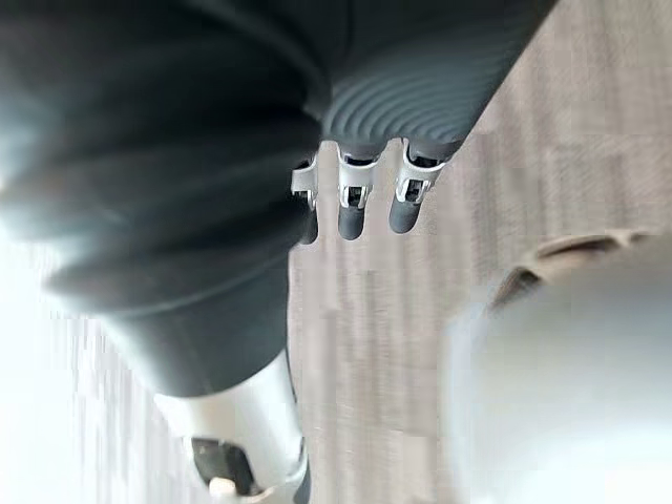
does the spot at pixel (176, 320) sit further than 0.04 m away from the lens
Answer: Yes
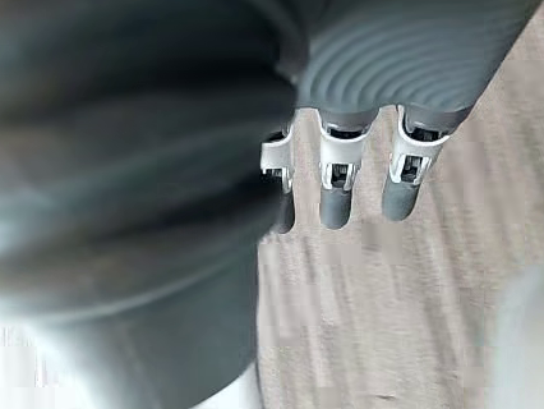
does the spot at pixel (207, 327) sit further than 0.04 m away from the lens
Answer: Yes
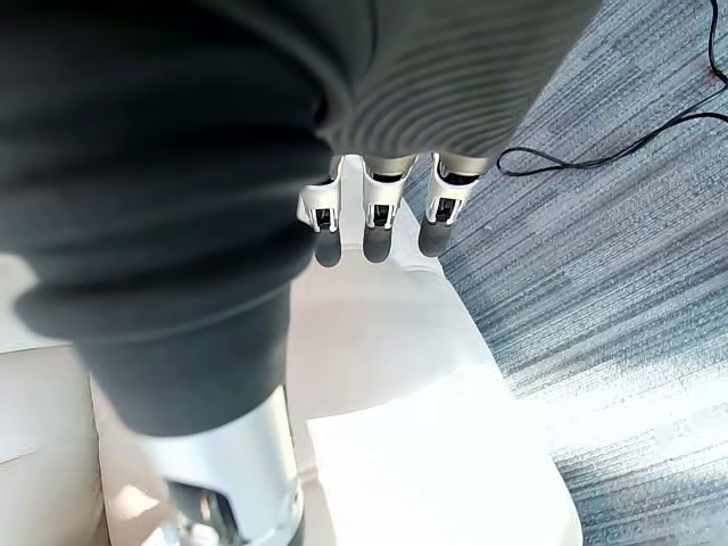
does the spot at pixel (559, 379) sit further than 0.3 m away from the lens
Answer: Yes
